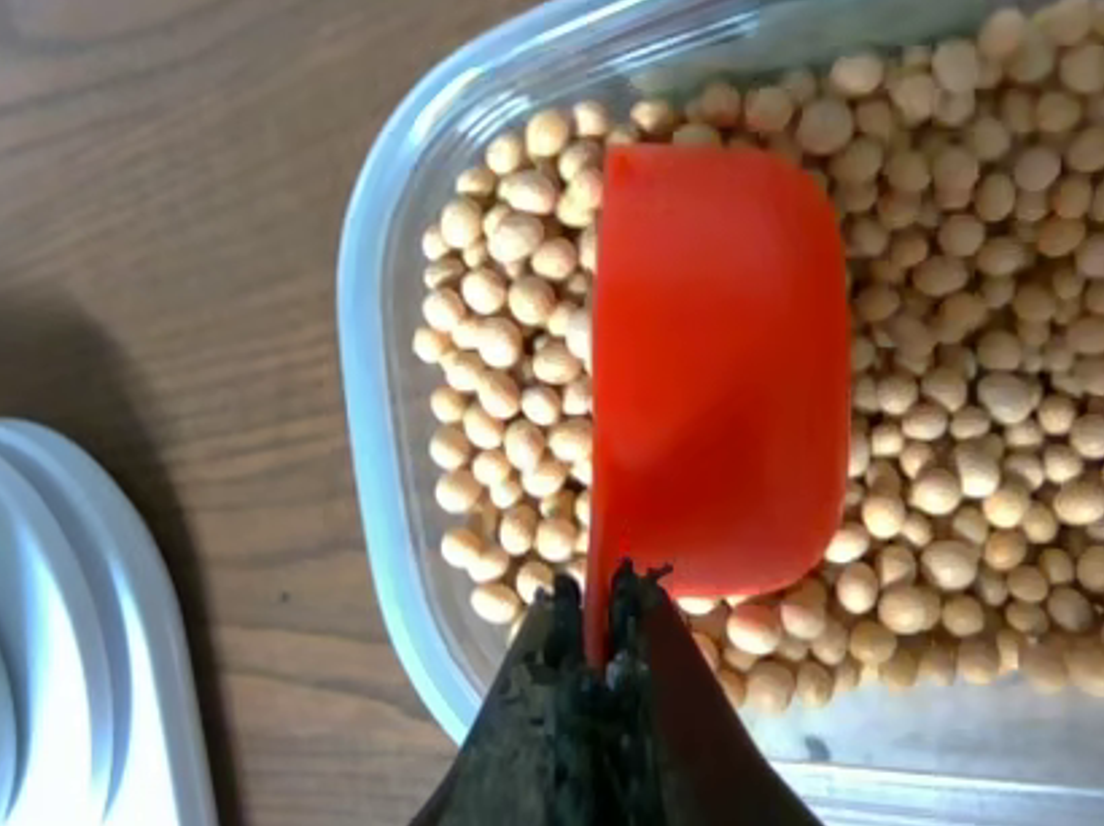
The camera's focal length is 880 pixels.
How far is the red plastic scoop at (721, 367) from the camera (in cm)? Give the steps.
Physical span ≈ 5.8 cm
Edges: (714, 594), (728, 153)
Apparent span = √((728 - 714)² + (594 - 153)²) = 441 px
Distance = focal length · physical span / apparent span = 880 · 5.8 / 441 = 11.6 cm
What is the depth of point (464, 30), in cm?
21.0
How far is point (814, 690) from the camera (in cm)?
12.8
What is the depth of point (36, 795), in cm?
23.9
